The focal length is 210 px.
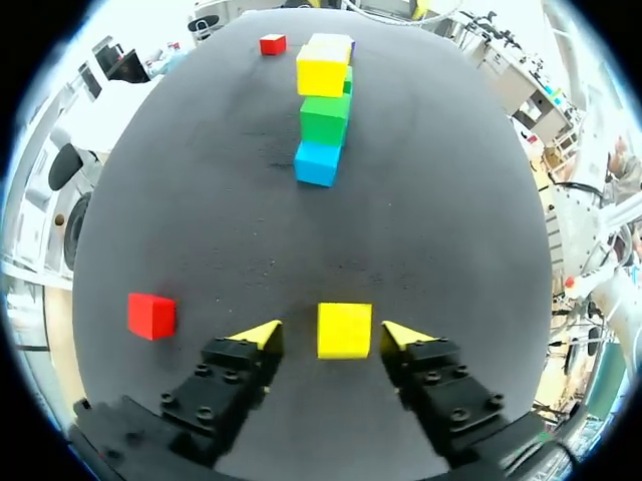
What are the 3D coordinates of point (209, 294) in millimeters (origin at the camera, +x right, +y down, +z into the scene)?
(-95, 38, 143)

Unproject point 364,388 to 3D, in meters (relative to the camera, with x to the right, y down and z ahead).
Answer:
(0.026, 0.112, 0.137)

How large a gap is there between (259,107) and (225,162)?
0.080 metres

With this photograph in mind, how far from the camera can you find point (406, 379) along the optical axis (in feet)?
0.234

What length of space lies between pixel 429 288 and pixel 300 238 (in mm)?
113

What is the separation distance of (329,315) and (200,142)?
0.209m

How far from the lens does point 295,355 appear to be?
14.0 cm

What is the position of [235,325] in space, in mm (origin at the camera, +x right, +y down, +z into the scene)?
(-72, 60, 140)

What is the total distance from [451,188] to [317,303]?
172mm

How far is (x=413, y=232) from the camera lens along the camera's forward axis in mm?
170

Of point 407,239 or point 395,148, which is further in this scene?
point 395,148

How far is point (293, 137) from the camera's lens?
181mm

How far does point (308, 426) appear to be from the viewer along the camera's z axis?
0.407 ft

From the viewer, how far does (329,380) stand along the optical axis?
5.38 inches

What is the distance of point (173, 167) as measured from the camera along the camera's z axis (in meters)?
0.163

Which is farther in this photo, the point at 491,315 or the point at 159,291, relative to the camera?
the point at 491,315

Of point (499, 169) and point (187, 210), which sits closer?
point (187, 210)

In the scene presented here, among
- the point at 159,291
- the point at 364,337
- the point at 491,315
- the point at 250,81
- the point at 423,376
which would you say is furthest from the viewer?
the point at 250,81

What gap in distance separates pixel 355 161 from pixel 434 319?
0.508 ft

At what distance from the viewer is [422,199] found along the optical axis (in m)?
0.179

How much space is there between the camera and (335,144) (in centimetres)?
14.2

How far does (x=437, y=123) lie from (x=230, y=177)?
0.812 ft

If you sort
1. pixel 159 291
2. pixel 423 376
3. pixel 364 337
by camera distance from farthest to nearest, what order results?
pixel 159 291 → pixel 364 337 → pixel 423 376
